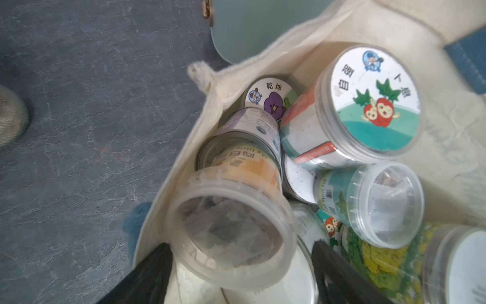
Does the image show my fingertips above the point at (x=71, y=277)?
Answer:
Yep.
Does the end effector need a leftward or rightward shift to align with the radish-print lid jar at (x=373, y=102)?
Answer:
Right.
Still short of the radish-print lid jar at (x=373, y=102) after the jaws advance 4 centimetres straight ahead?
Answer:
Yep.
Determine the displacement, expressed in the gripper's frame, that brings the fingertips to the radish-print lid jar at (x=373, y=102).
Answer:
9.4 centimetres to the right, 6.4 centimetres up, 6.1 centimetres forward.
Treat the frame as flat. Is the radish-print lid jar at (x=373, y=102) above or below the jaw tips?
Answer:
Above.
